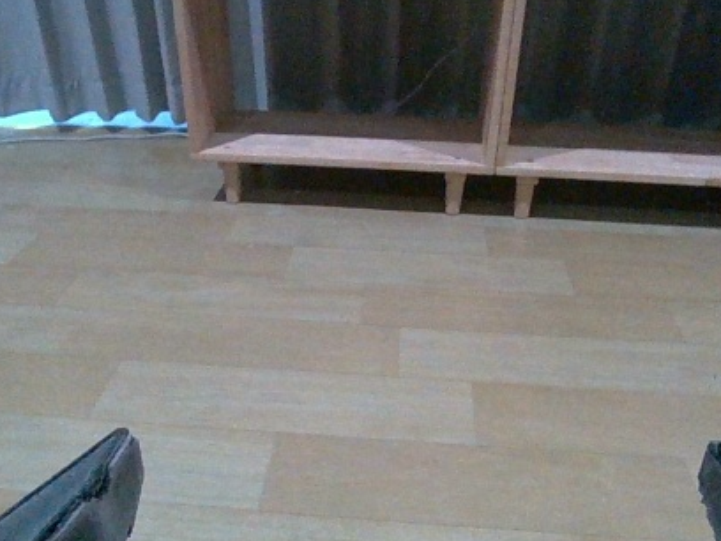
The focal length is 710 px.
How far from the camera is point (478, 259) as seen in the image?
1.259 meters

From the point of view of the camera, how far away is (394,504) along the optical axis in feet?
2.471

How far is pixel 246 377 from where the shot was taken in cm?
94.0

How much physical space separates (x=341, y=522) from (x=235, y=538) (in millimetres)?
111

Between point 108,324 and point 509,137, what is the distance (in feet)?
3.062

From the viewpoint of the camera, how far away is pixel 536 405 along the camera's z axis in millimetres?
903

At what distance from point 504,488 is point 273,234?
71.0 cm

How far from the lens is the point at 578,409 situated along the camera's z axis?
898 mm

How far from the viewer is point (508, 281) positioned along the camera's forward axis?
3.900 ft

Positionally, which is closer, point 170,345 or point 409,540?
point 409,540

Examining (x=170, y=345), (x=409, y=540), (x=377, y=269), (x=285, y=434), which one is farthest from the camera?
(x=377, y=269)

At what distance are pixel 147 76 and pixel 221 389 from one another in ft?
3.657

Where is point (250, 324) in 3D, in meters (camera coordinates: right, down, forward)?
(-0.165, 0.081, 1.054)

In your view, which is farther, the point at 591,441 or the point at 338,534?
the point at 591,441

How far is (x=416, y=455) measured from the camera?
82.0 cm

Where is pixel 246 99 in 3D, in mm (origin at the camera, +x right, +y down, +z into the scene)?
(-269, -401, 1687)

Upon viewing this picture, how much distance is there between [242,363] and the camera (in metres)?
0.968
